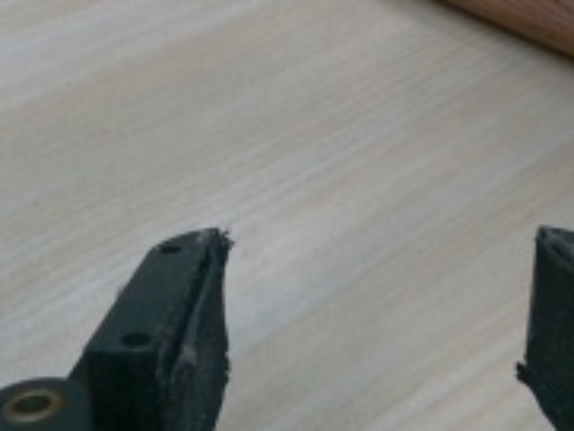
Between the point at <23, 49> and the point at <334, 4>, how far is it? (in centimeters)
8.8 centimeters
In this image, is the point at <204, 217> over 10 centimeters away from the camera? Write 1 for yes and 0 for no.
1
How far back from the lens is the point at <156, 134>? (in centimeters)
17.7 centimeters
